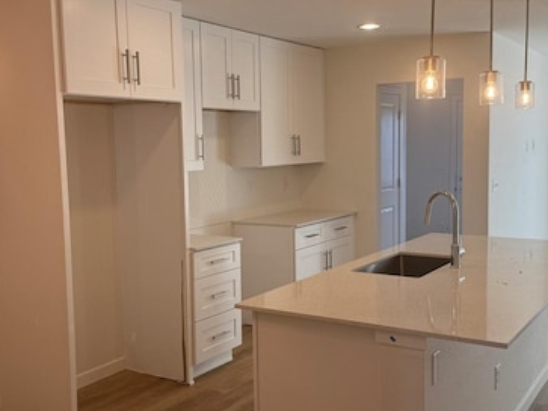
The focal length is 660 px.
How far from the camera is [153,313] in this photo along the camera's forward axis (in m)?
4.43

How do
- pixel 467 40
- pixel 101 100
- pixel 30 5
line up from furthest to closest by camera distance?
1. pixel 467 40
2. pixel 101 100
3. pixel 30 5

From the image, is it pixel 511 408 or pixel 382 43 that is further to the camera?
pixel 382 43

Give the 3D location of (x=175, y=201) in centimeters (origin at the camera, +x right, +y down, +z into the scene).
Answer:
(-62, -2, 418)

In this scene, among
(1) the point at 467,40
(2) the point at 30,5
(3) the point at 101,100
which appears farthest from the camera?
(1) the point at 467,40

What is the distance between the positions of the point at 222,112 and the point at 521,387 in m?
3.07

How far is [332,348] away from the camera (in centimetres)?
261

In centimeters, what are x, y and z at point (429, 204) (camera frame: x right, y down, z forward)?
(78, 0, 332)

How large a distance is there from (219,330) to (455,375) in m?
2.26

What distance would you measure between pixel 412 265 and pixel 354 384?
1.38 m

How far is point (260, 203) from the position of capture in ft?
19.3

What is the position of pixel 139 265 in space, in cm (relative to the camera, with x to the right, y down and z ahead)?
(-89, 40, 443)

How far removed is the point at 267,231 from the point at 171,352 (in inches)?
54.5

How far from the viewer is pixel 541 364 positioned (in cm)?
414

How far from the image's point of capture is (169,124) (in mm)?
4152

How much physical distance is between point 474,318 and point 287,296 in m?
0.81

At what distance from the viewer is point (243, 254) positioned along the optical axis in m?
5.47

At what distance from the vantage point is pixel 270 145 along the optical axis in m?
5.48

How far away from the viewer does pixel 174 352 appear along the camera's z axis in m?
4.36

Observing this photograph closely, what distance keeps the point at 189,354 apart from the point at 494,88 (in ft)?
8.08

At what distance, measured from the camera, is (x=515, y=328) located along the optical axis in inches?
88.4

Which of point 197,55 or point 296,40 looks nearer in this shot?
point 197,55
